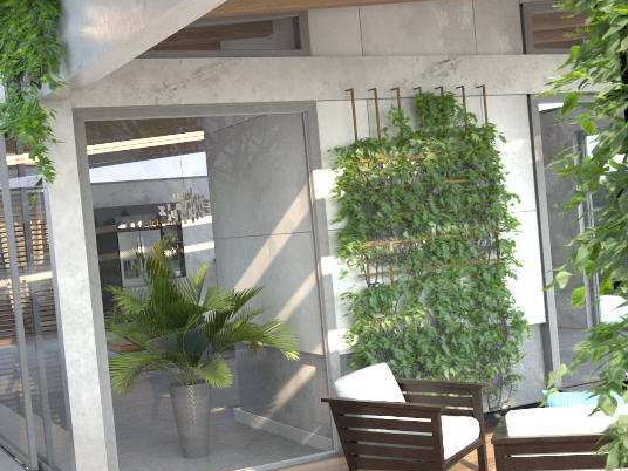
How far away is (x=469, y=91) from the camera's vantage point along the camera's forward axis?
328 inches

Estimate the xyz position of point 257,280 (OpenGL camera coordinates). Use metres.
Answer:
(-0.41, -0.33, -7.53)

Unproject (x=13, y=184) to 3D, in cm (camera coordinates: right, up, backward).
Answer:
(-240, 41, -835)

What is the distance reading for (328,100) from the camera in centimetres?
780

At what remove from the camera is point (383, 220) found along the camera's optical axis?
25.7 feet

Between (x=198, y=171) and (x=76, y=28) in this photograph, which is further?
(x=198, y=171)

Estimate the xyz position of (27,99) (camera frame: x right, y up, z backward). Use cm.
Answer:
(-178, 85, -649)

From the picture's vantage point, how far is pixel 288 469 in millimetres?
7447

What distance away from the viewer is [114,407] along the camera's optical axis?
23.1 feet

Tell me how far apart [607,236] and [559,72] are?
22.2 feet

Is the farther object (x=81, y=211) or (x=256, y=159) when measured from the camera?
(x=256, y=159)

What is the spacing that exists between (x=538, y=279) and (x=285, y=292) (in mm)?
2319

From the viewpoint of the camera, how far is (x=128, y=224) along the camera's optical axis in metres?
7.12

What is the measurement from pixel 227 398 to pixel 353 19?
3.00 meters

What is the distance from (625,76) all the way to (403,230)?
569 cm

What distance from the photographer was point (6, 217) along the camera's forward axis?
27.1 feet

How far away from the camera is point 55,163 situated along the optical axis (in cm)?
649

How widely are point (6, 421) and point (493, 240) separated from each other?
4549 millimetres

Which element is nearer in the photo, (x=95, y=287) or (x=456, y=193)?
(x=95, y=287)

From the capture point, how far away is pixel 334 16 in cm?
785

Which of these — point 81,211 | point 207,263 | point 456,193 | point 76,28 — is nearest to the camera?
point 76,28

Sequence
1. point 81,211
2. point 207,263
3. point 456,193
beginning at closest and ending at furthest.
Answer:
point 81,211
point 207,263
point 456,193

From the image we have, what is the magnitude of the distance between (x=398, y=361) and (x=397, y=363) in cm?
15
